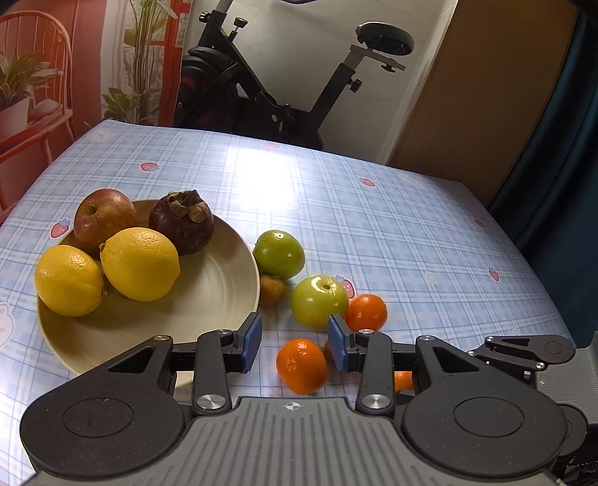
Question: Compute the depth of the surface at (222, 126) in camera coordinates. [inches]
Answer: 43.5

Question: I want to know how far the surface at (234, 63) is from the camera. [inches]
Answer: 36.0

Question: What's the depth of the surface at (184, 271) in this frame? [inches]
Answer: 9.5

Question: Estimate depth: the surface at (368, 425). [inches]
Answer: 2.0

